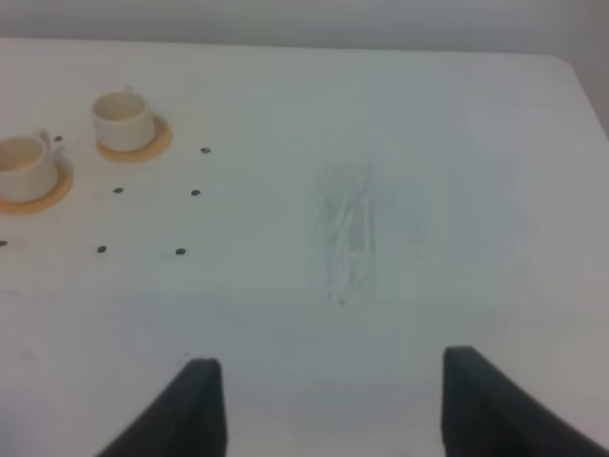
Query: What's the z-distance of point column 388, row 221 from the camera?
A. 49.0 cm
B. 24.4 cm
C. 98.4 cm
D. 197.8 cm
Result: A.
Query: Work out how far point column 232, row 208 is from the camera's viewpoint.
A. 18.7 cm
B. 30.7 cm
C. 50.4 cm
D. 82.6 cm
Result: C.
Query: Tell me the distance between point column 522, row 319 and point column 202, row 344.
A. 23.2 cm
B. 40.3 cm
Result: A.
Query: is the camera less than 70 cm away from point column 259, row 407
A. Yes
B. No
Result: A.
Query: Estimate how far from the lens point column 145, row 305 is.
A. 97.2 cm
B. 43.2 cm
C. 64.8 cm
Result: B.
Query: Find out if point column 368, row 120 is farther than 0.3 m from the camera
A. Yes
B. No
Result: A.
